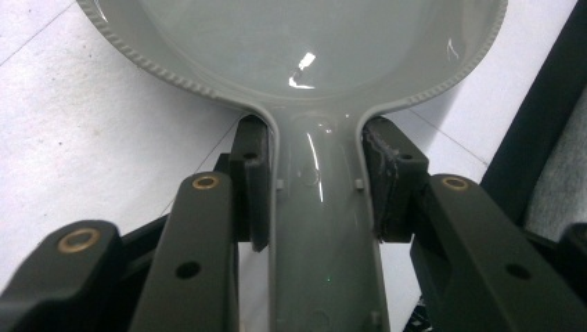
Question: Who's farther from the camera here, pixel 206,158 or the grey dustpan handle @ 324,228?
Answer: That would be pixel 206,158.

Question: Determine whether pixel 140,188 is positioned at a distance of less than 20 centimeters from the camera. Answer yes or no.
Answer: Yes

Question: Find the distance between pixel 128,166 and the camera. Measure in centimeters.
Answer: Around 12 centimeters.

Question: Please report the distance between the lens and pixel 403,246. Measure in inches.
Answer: The camera is 5 inches from pixel 403,246.

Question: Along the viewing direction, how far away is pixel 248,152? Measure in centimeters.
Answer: It's about 8 centimeters away.

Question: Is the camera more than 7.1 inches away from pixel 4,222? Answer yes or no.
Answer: No

